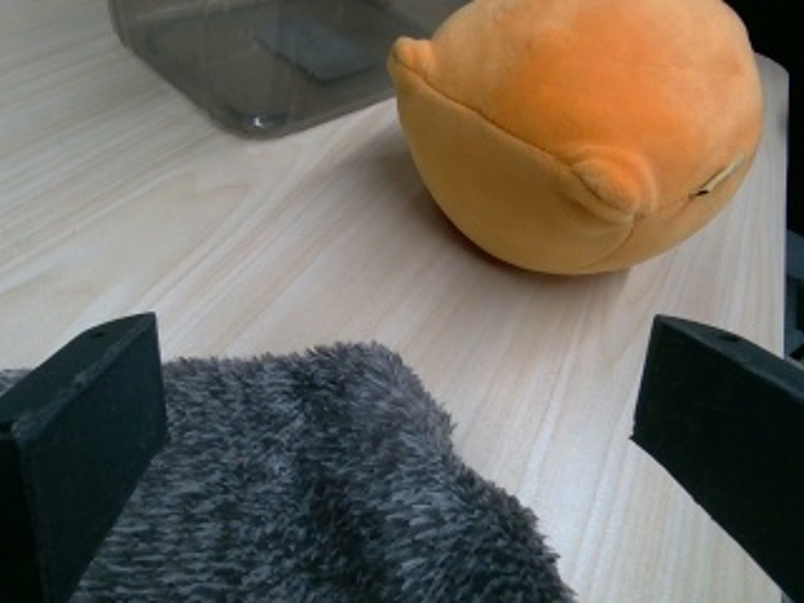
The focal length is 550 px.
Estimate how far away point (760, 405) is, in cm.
6.9
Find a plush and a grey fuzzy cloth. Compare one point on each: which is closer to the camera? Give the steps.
Plush: pixel (579, 104), depth ≈ 16.9 cm
Grey fuzzy cloth: pixel (310, 498), depth ≈ 13.9 cm
Comparison: 13.9 < 16.9
Closer: grey fuzzy cloth
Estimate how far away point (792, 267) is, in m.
1.39
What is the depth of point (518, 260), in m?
0.21
